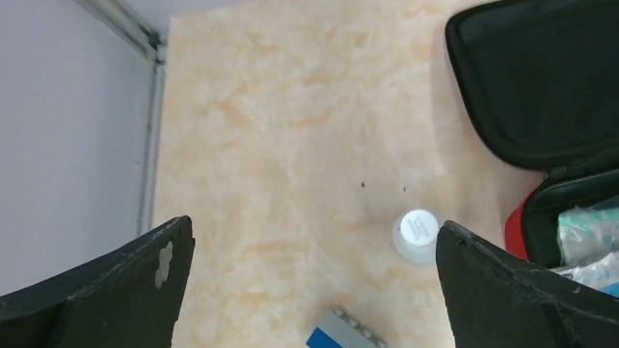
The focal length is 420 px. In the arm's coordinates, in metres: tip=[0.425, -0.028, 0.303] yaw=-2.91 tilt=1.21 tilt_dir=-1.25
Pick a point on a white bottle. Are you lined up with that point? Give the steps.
White bottle: pixel (416, 227)
Going straight down, the gripper lands at: (380, 289)
Gap right in the image: about 0.039 m
Gap up in the image: about 0.038 m
Image right, in the arm's axes = (cos(yaw), sin(yaw)) = (cos(-2.91), sin(-2.91)) = (-0.973, -0.230)
Image up, in the arm's axes = (-sin(yaw), cos(yaw)) = (0.230, -0.973)
Move = gap right * image right + gap up * image up = 0.039 * (-0.973, -0.230) + 0.038 * (0.230, -0.973) = (-0.029, -0.046) m
Target = tip + move = (0.425, -0.028) + (-0.029, -0.046) = (0.396, -0.074) m
Length of the move = sqrt((-0.029)^2 + (-0.046)^2) = 0.054 m
Lined up (within 0.02 m)? 0.054 >= 0.02, so no
